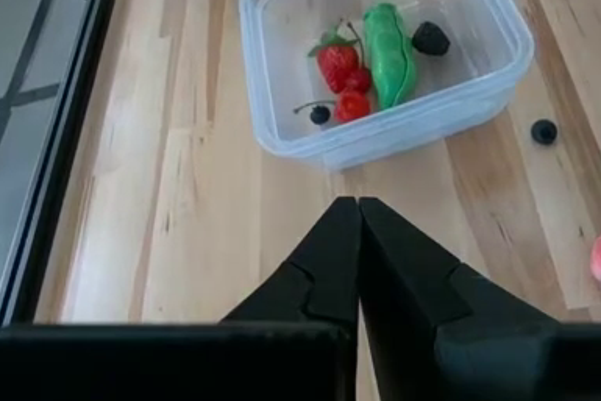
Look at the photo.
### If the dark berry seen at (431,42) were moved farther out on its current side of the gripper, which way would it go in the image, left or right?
right

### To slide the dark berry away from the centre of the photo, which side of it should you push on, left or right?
left

